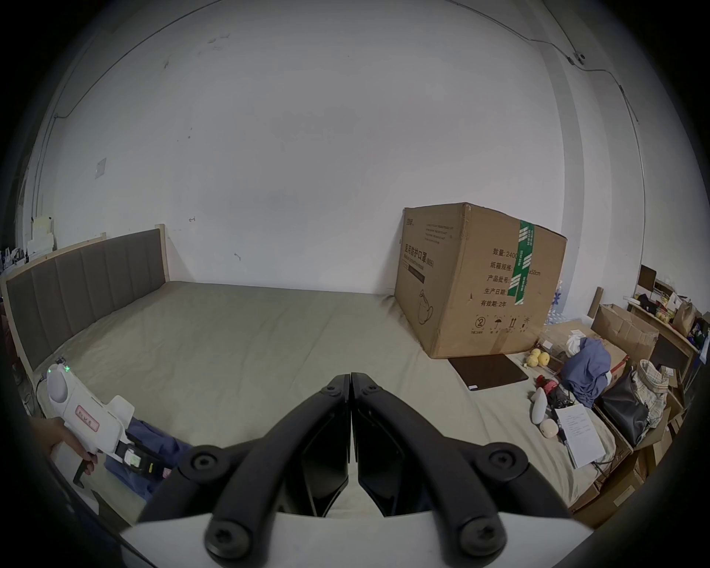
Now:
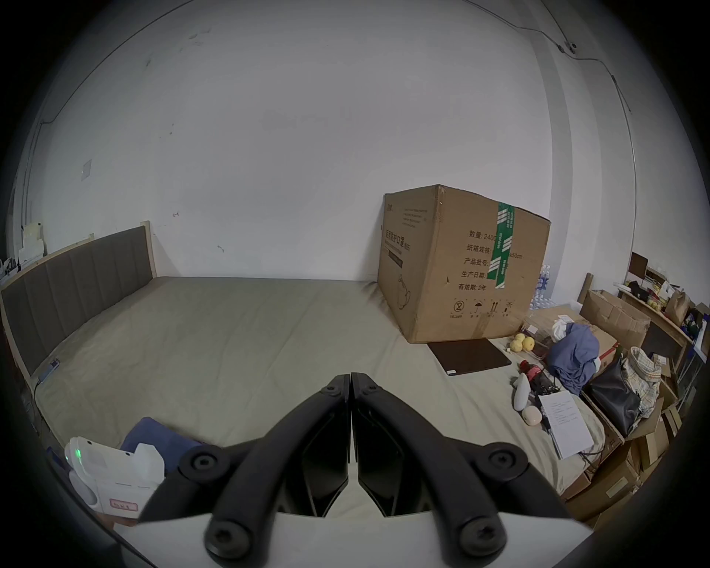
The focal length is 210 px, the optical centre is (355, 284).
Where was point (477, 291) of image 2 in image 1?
[498, 308]
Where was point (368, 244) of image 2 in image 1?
[386, 258]
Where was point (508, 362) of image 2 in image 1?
[525, 377]
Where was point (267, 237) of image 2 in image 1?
[286, 247]
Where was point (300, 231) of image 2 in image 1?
[319, 242]
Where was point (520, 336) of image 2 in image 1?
[536, 351]
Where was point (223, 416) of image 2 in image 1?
[246, 430]
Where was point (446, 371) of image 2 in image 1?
[468, 386]
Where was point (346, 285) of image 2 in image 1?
[364, 298]
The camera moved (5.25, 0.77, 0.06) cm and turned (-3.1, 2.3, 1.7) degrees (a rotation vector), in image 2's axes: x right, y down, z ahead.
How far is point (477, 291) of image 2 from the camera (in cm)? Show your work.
Same point in image 1: (498, 308)
Lens distortion: too large to triangulate
Depth ≈ 61.6 cm
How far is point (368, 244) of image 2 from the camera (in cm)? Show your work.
Same point in image 1: (386, 258)
Lens distortion: small
With the camera's turn undone = (386, 258) rotated by (3.1, -2.3, -1.7) degrees = (377, 246)
Parallax in x = 377 - 368 = 9 px, too small to triangulate
Depth ≈ 114.8 cm
